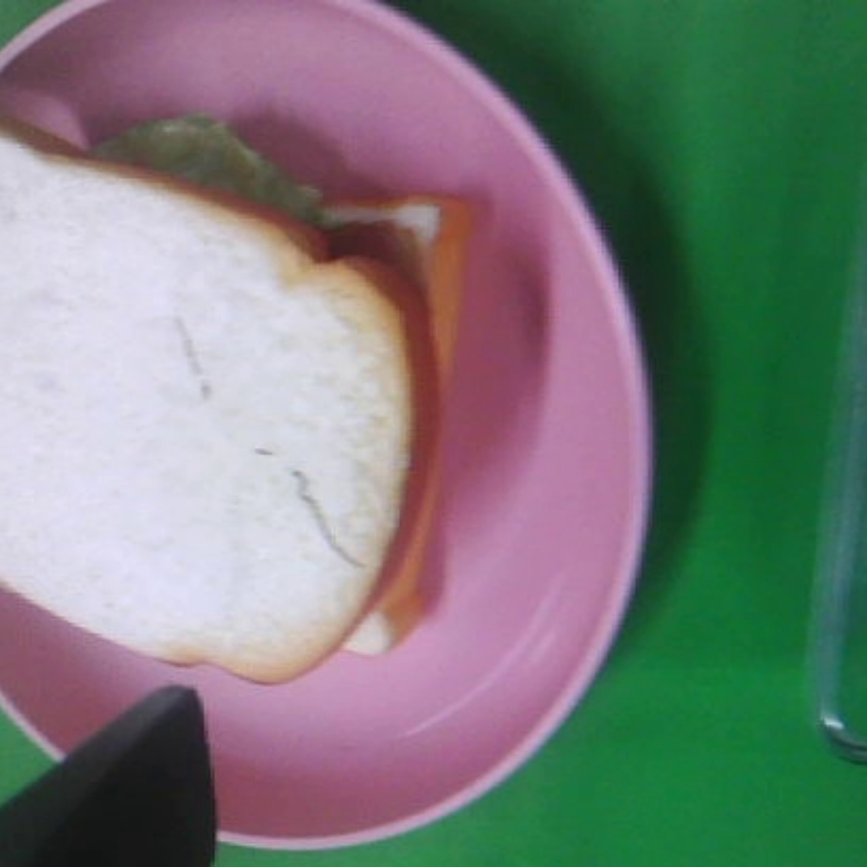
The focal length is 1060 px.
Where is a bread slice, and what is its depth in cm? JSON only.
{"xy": [147, 404], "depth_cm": 22.2}
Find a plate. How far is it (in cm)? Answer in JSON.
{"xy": [360, 753], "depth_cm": 27.8}
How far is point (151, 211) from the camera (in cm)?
21.1
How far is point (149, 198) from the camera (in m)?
0.211
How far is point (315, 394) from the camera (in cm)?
21.4
